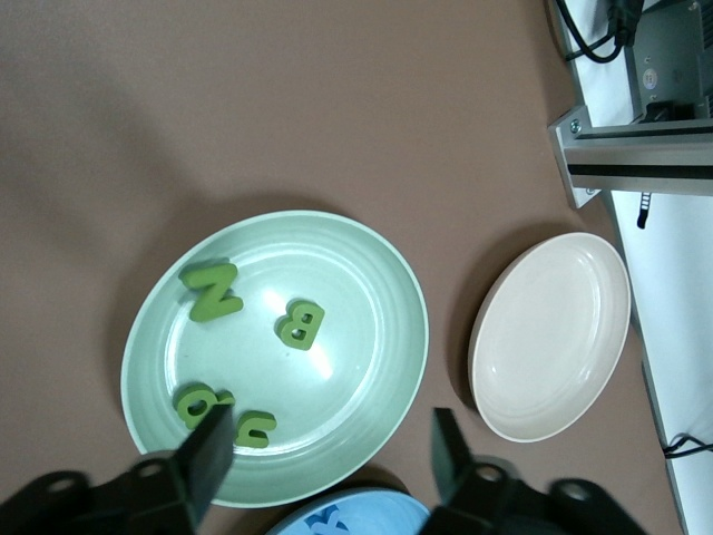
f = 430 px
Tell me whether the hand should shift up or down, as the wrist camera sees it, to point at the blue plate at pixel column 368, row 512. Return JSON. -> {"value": "down"}
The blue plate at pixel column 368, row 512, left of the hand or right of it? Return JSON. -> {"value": "right"}
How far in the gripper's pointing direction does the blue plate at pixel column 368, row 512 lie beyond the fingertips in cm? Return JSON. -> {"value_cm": 17.1}
